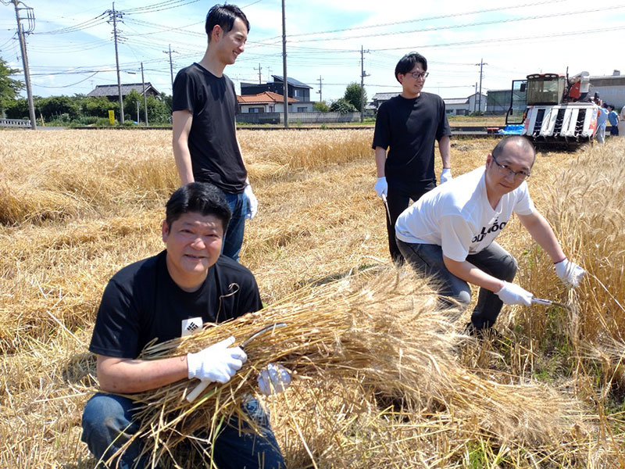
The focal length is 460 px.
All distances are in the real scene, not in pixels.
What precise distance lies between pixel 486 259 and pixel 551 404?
3.18 ft

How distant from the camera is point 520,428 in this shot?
6.46ft

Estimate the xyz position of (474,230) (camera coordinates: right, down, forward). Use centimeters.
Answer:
(85, -2, 243)

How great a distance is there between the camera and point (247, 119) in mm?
51281

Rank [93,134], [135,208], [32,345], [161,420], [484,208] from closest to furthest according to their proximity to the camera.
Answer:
[161,420] < [484,208] < [32,345] < [135,208] < [93,134]

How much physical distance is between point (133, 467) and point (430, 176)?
9.90 ft

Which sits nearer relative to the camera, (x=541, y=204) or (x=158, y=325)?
(x=158, y=325)

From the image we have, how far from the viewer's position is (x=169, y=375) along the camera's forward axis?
60.0 inches

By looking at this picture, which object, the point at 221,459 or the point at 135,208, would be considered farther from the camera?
the point at 135,208

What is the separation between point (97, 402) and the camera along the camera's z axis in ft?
5.19

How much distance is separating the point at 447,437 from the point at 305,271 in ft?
7.48

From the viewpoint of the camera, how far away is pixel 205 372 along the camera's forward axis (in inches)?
58.6

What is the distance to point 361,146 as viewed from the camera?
1409 centimetres

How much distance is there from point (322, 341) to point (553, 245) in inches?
68.0

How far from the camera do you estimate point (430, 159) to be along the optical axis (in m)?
3.82

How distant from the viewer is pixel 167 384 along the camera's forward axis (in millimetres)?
1564

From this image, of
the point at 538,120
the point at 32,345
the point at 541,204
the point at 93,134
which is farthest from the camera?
the point at 93,134

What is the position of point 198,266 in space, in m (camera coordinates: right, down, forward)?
(-0.40, 0.11, 1.63)

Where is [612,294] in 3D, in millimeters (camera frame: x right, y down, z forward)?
(1643, 327, 2537)

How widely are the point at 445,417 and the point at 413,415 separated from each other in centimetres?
14

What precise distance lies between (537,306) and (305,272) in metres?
1.90

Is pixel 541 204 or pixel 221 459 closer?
pixel 221 459

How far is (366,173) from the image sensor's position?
35.9 ft
